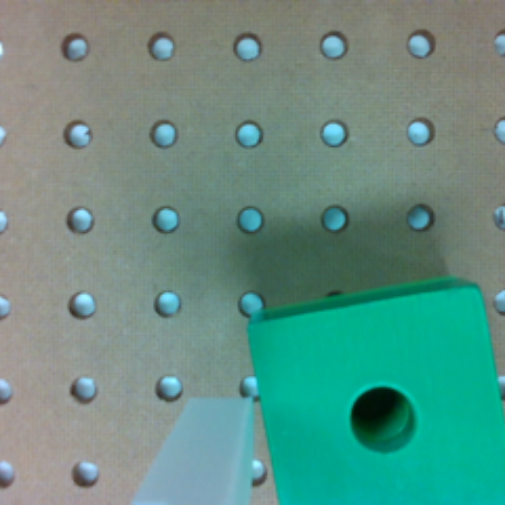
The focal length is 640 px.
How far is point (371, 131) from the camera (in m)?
0.186
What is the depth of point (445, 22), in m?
0.185
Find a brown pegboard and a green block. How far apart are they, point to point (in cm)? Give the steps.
Brown pegboard: at (379, 89), depth ~ 18.6 cm
Green block: at (384, 411), depth ~ 17.8 cm
Difference in the image plane ~ 9.1 cm
Depth difference = 18.6 - 17.8 = 0.8 cm
Distance = sqrt(difference in the image plane**2 + depth difference**2) = sqrt(9.1**2 + 0.8**2) = 9.1 cm
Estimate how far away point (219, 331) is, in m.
0.189
